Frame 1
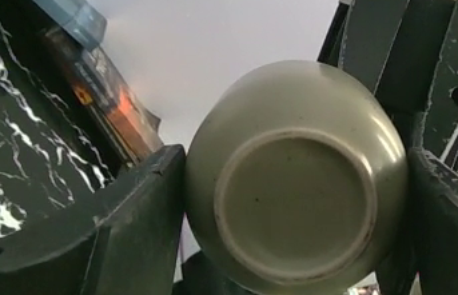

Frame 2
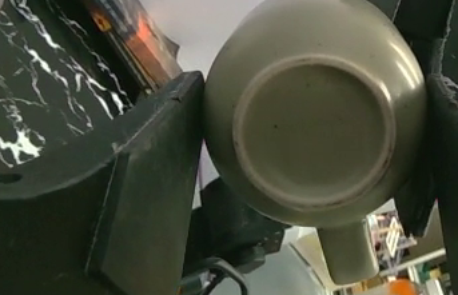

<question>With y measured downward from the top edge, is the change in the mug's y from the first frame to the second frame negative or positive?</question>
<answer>Negative</answer>
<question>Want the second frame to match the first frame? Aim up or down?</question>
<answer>Up</answer>
